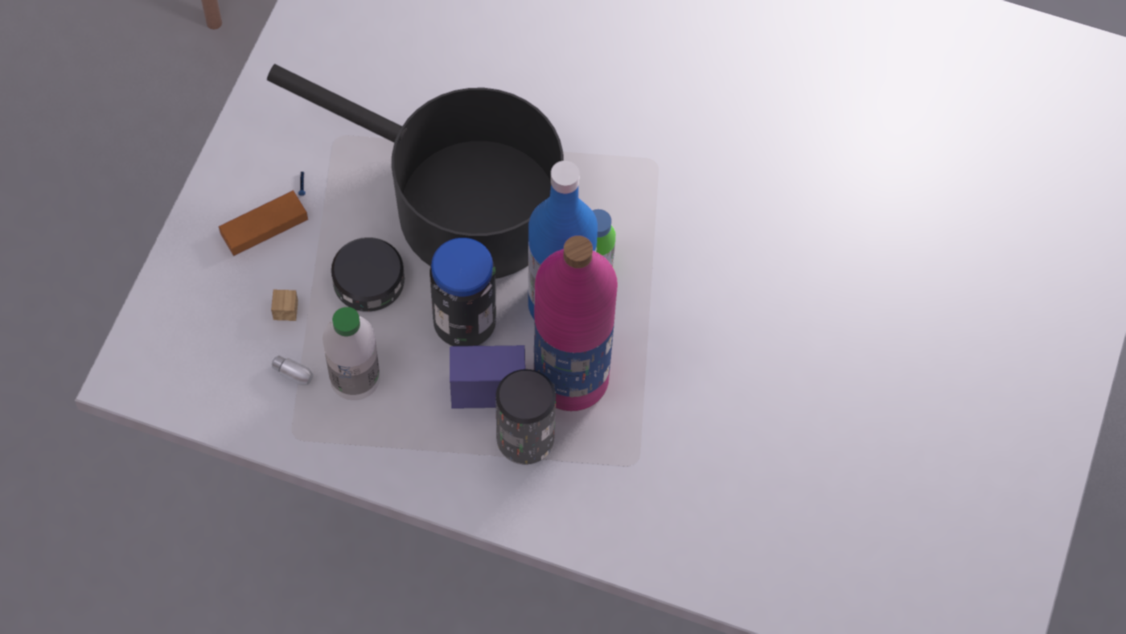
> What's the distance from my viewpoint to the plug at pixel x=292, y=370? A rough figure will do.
2.5 metres
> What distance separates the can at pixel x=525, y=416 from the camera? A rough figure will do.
2.4 metres
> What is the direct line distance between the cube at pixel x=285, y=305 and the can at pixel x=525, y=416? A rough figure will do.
0.3 metres
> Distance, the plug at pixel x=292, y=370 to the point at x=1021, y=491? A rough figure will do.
0.8 metres
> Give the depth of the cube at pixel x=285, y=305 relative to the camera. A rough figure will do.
2.5 metres
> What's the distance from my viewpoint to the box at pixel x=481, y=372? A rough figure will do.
2.4 metres
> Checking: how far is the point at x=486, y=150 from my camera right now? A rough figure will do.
2.6 metres
